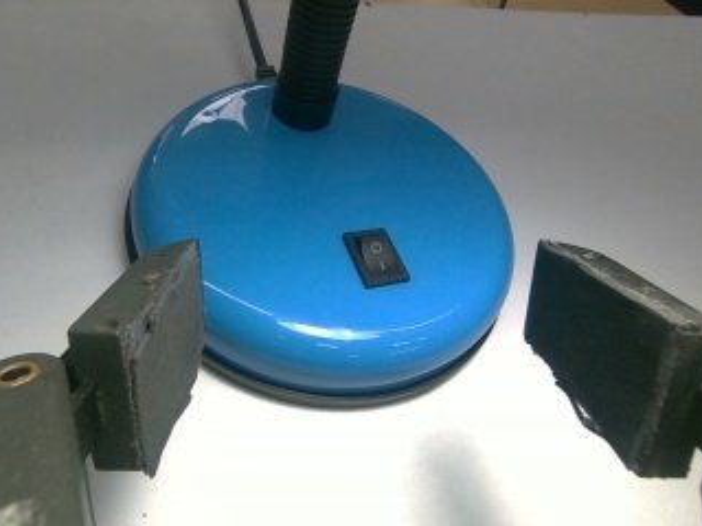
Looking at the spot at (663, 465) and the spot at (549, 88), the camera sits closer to the spot at (663, 465).
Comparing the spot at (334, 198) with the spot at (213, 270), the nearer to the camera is the spot at (213, 270).
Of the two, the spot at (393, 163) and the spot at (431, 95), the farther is the spot at (431, 95).
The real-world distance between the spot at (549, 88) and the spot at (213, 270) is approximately 26.2 cm.
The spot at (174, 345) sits 7.7 cm from the camera.
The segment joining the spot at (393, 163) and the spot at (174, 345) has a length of 12.7 cm.
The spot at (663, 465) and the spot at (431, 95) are 23.1 cm apart.
